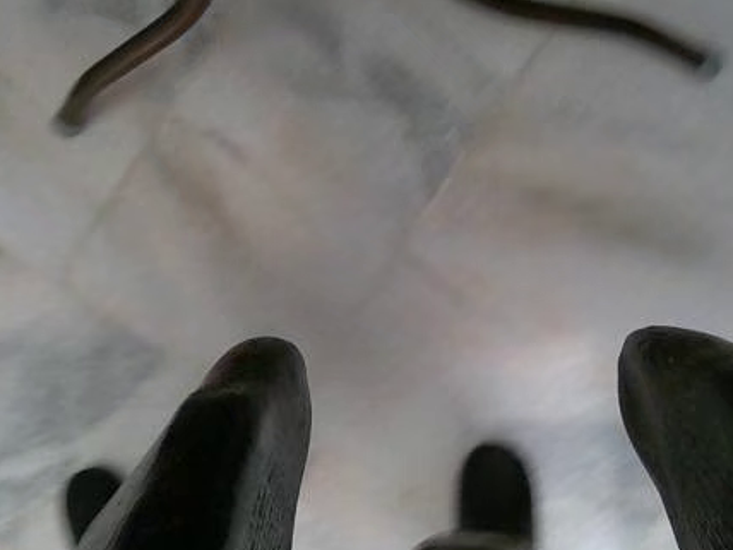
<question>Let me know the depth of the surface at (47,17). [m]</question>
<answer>0.834 m</answer>
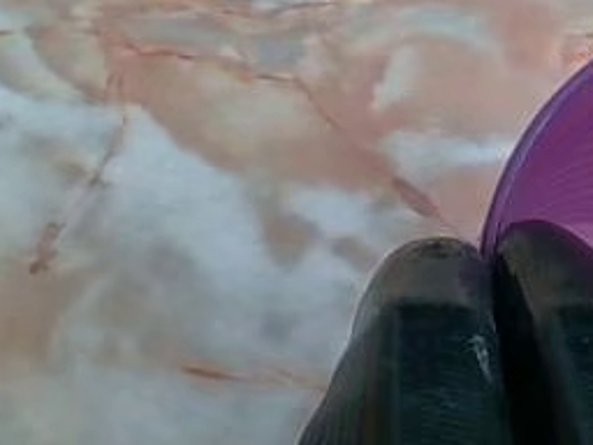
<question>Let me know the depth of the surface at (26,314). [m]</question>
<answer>0.195 m</answer>
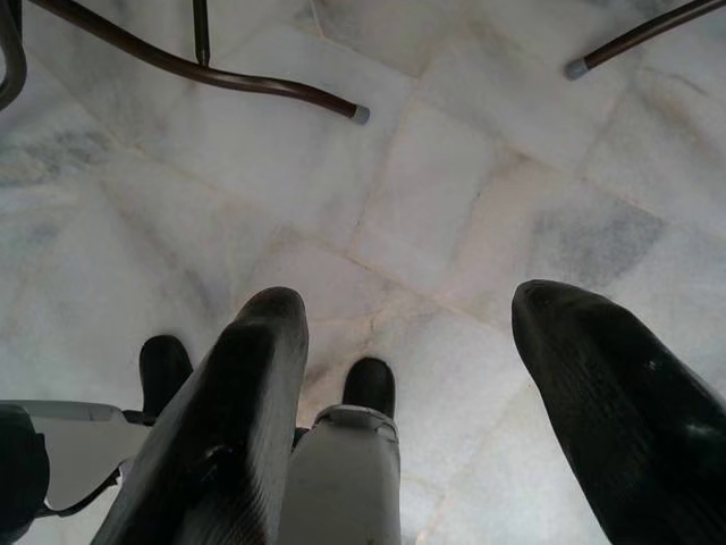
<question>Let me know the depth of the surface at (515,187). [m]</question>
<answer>0.669 m</answer>
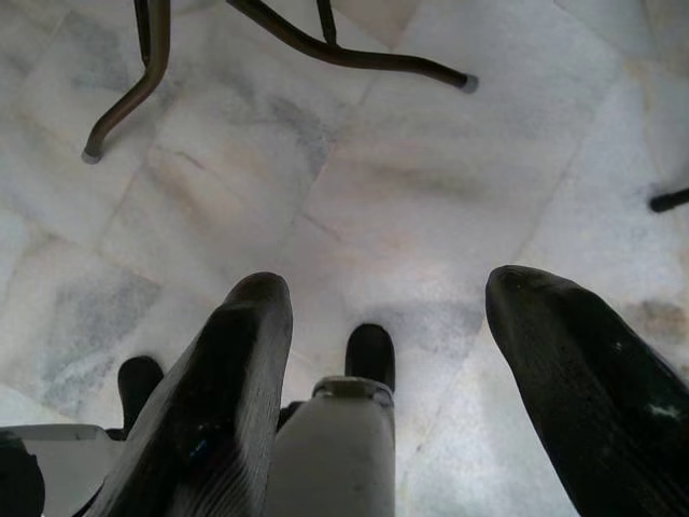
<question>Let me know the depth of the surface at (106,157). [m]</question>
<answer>0.724 m</answer>
